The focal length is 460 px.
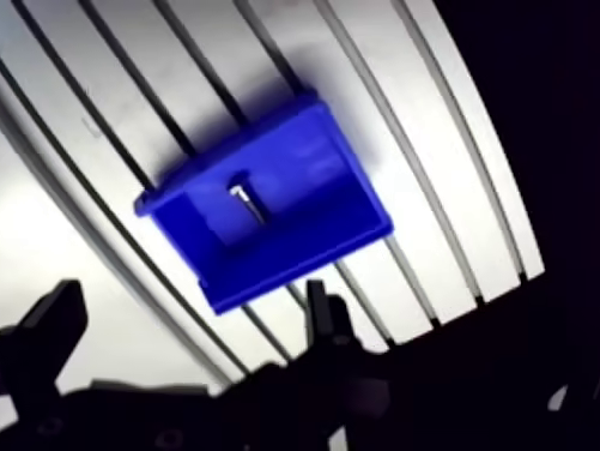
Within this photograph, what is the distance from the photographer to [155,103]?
1.149 feet

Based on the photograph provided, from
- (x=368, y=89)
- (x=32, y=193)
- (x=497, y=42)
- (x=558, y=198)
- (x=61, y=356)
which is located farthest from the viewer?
(x=558, y=198)

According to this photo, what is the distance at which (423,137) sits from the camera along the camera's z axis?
1.158 ft

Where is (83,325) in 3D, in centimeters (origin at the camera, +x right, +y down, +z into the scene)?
(-8.3, 3.8, 16.0)

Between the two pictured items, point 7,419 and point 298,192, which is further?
point 7,419

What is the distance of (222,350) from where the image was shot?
0.46 m

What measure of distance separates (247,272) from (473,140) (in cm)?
21.4

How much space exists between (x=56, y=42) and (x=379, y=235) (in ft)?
0.97

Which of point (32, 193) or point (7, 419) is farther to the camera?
point (7, 419)

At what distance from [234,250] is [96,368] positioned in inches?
9.04

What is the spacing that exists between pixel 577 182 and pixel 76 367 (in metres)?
1.55

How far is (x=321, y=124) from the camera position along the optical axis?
35.1 cm

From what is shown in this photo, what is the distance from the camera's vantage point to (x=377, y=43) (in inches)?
12.64

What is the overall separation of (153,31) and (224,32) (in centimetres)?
5.6

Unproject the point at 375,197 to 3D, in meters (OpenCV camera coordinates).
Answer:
(0.049, -0.018, 0.297)

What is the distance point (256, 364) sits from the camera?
466 mm

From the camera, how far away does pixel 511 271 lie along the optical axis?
16.16 inches

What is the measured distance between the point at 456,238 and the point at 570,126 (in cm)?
119.6

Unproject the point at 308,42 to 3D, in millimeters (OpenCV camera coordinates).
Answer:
(7, -135, 322)

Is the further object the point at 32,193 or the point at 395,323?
the point at 395,323

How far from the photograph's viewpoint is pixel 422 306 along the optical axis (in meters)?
0.43

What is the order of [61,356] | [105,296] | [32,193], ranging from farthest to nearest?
[105,296]
[32,193]
[61,356]

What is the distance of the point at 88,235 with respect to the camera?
1.285ft
